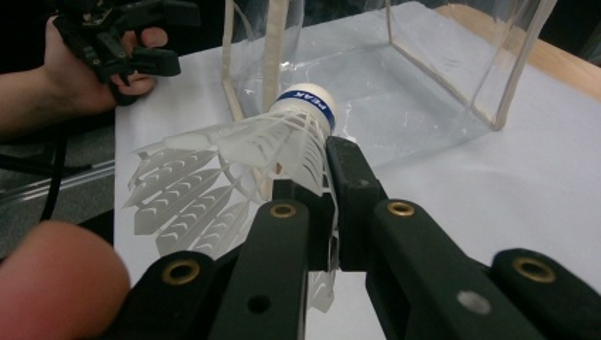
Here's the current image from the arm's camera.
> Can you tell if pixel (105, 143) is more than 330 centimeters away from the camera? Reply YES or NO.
NO.
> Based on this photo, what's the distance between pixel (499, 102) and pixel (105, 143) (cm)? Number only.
147
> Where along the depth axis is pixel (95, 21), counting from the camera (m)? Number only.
0.30
